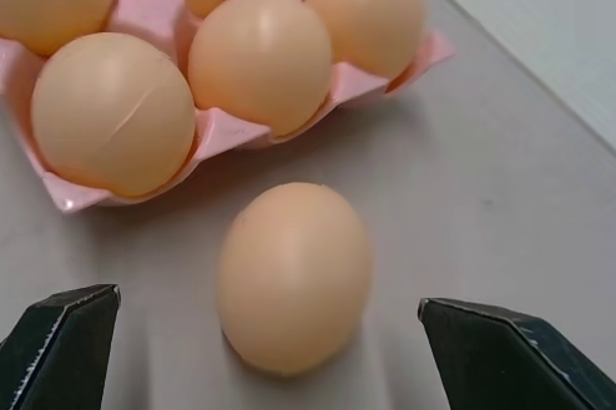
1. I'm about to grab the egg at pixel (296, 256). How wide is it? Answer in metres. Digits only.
0.035
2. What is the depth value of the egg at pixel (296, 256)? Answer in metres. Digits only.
0.106
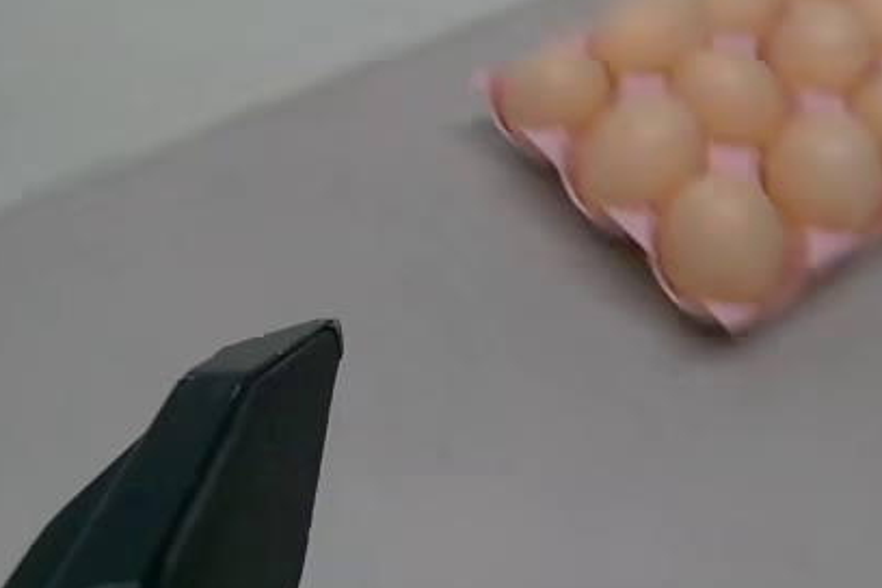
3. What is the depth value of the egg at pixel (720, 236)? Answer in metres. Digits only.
0.252
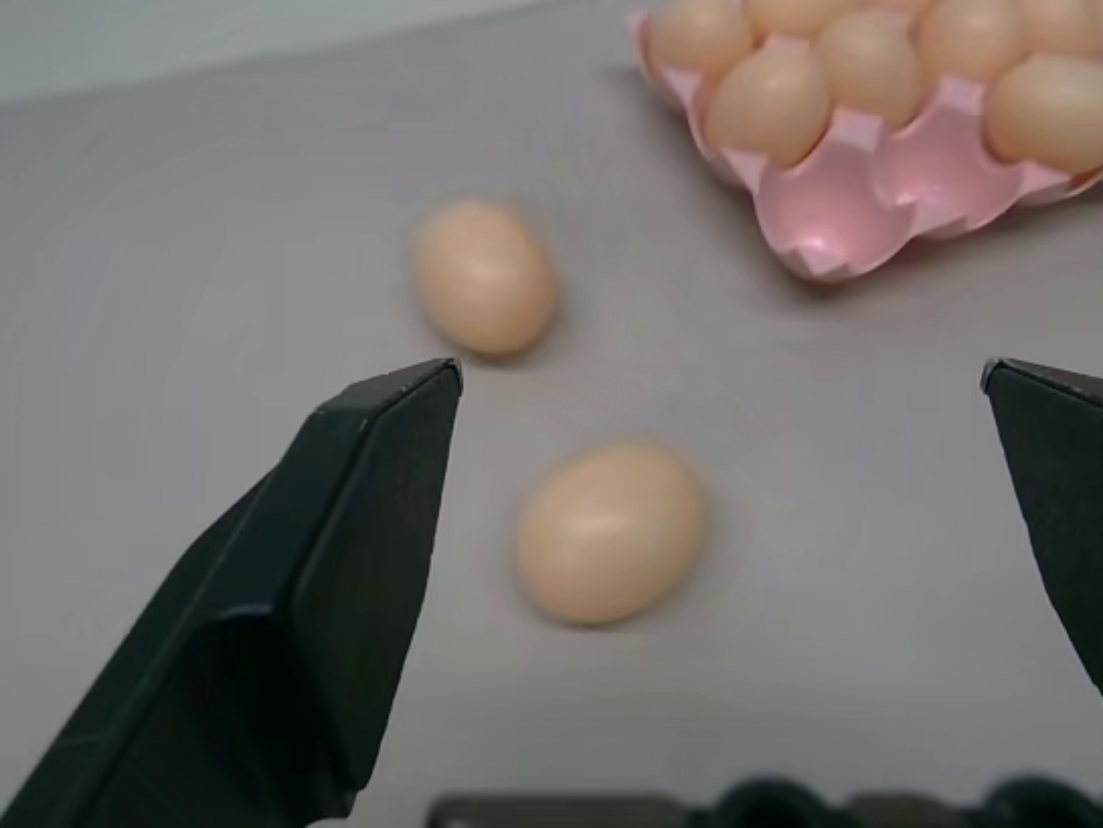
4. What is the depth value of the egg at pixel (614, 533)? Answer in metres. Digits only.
0.169
